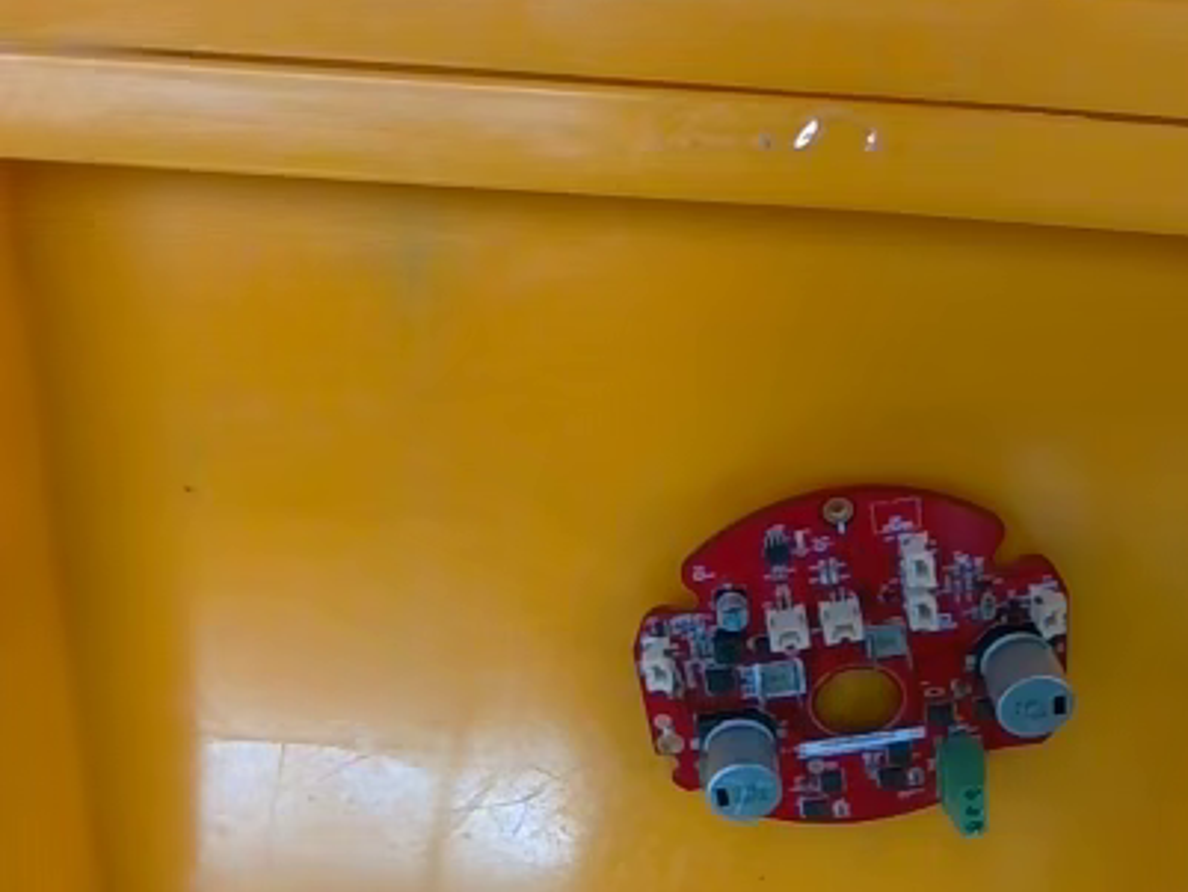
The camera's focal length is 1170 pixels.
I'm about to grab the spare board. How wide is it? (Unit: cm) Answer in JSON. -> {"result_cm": 8.8}
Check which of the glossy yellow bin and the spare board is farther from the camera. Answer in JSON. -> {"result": "spare board"}
